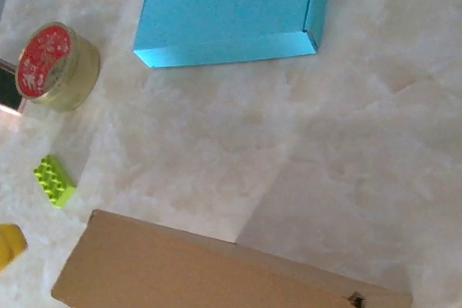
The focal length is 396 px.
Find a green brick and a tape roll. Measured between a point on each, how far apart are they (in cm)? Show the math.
Green brick: at (54, 180), depth ≈ 44.5 cm
Tape roll: at (54, 60), depth ≈ 44.8 cm
Offset across the image ≈ 13.7 cm
Depth offset = 44.8 - 44.5 = 0.3 cm
Distance = √(offset across the image² + depth offset²) = √(13.7² + 0.3²) = 13.7 cm
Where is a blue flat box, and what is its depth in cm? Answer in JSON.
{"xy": [231, 10], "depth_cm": 35.9}
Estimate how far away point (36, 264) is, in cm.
45.1
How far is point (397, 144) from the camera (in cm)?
30.2
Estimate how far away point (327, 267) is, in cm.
30.6
